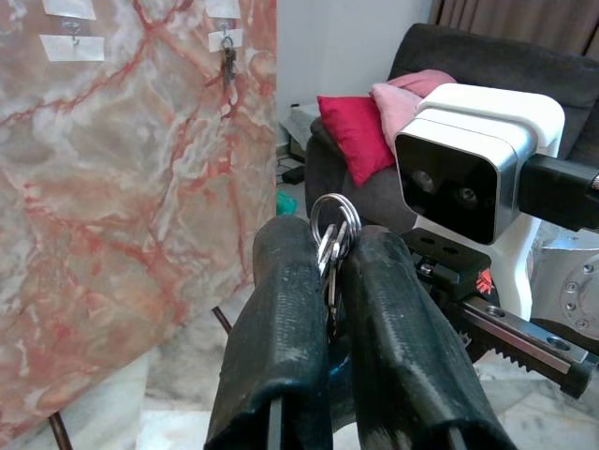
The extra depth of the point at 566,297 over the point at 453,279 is 0.053m.
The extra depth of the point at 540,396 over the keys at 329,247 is 1.162m.
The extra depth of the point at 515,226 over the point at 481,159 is 0.022m.
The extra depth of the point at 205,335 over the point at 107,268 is 0.476m.
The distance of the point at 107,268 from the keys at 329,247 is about 0.740m.
